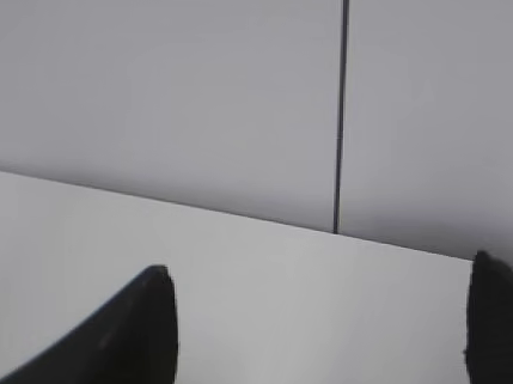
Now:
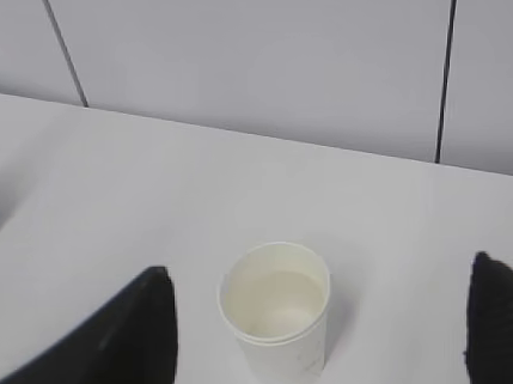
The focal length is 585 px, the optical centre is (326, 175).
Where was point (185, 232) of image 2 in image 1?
[16, 323]
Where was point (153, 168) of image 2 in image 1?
out of view
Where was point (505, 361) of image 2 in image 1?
on the gripper
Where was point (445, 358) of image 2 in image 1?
out of view
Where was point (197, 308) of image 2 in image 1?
out of view
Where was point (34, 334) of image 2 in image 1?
out of view
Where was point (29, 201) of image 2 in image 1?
out of view
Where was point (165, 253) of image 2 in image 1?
out of view
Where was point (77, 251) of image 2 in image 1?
out of view
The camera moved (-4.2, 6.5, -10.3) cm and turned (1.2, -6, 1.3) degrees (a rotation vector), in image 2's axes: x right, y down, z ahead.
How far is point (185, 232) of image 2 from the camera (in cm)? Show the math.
Match in image 1: (16, 323)
Lens distortion: small
Corrected for the turn = (16, 323) rotated by (-1.2, 6, -1.3) degrees = (93, 335)
Disparity in y = 335 − 232 = 103 px
Pixels from centre = 335 − 175 = 160 px
Depth = (focal length × move down − pixels from centre × move ahead) ÷ disparity = (585 × 6.5 − 160 × (-10.3)) ÷ 103 = (3802.5 − (-1648)) ÷ 103 = 5450.5 ÷ 103 = 52.9 cm
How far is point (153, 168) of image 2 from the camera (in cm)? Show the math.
Match in image 1: out of view, so can't triangulate
Depth by eye ≈ 59.9 cm
